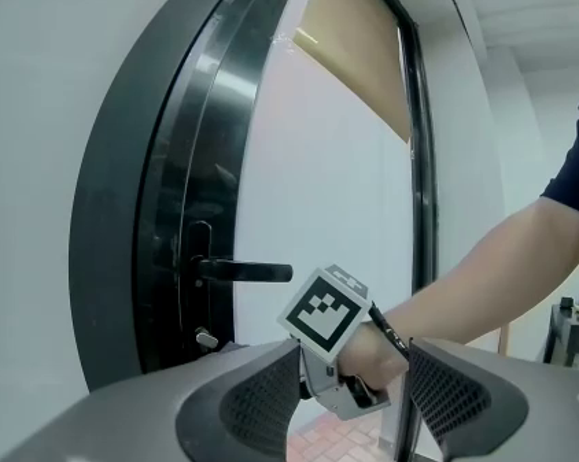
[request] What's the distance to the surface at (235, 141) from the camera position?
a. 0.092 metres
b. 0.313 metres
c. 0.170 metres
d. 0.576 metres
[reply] b
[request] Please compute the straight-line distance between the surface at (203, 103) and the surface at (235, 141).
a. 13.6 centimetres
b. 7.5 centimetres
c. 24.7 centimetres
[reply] b
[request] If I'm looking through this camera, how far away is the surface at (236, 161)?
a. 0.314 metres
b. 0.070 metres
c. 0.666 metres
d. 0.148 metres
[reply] a
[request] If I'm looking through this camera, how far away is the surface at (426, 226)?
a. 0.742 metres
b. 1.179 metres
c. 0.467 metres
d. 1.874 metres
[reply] a
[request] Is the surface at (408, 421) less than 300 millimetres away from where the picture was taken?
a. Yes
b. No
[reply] b
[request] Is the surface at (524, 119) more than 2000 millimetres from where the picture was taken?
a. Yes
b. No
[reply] b
